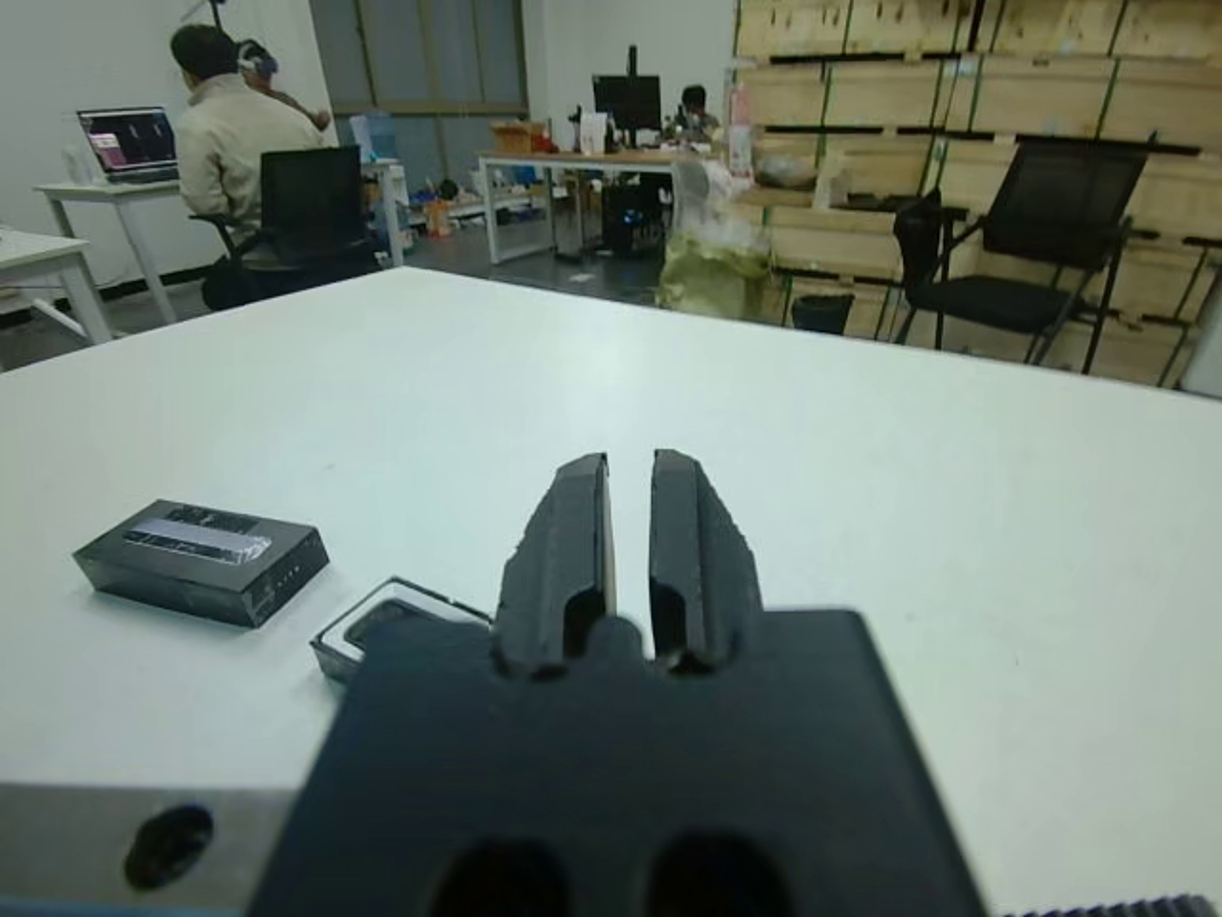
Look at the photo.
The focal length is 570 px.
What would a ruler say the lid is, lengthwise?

4.6 in.

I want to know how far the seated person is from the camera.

65.3 in.

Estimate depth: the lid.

11.3 in.

